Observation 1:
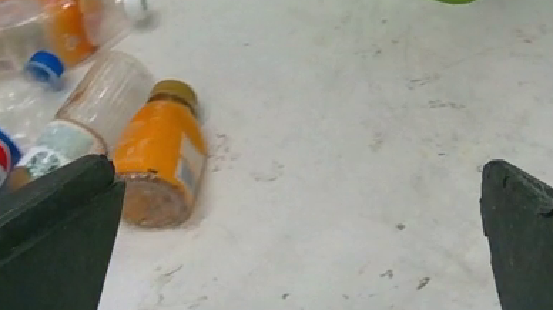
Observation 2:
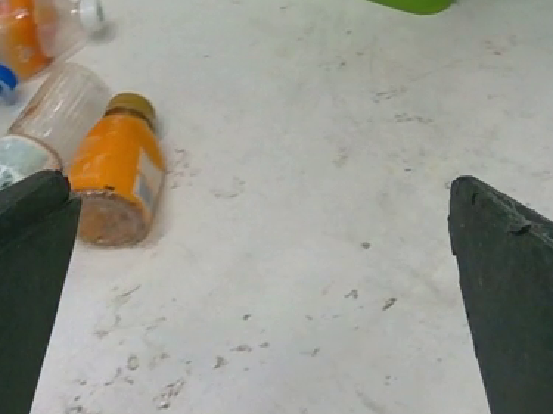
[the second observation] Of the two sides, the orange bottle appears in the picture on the left.
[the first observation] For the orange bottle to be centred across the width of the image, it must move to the right.
